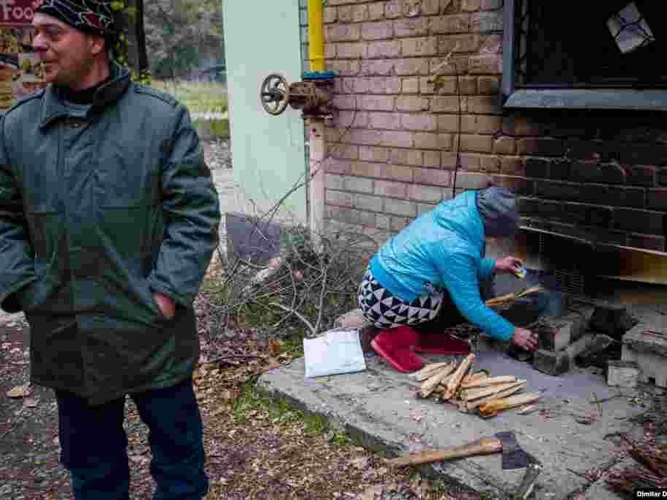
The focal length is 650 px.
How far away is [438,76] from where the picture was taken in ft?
16.3

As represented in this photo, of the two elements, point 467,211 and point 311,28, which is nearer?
point 467,211

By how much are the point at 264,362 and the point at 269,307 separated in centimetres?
71

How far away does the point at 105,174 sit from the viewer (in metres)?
2.27

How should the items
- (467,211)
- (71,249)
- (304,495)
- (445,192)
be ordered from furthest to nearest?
(445,192) > (467,211) > (304,495) > (71,249)

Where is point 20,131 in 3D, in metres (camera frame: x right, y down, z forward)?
(-1.12, -0.43, 2.35)

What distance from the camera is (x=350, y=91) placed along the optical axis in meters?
5.74

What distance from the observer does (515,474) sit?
308cm

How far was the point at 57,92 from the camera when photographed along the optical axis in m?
2.34

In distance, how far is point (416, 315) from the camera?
13.8 ft

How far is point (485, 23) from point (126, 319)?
3.45 metres

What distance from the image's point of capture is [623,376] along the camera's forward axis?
3.93 m

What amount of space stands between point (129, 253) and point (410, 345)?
2.51m

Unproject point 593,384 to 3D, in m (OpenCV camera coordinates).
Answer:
(1.60, 0.83, 3.99)

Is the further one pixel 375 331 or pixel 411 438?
pixel 375 331

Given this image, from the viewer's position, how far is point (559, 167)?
14.6 ft

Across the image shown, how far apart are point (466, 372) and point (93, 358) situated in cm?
244

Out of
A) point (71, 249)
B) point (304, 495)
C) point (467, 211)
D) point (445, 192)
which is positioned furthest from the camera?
point (445, 192)

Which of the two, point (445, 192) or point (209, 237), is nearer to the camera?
point (209, 237)

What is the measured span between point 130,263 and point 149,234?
0.12m

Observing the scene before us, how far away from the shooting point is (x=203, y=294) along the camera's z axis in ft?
19.1

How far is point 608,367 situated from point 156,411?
280 cm

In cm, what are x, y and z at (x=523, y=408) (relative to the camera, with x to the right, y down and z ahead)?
(108, 90, 368)
